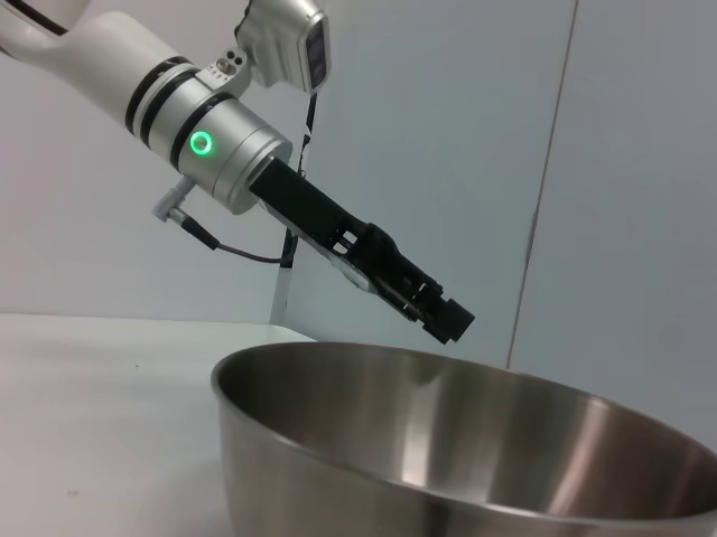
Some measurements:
Can you tell how far the spot at (700, 20) is from the camera? 548 millimetres
How far away does the bowl located at (448, 449) sit from the point where this was shot? 386 millimetres
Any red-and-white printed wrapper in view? no
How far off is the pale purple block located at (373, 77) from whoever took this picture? I can't spot any pale purple block.
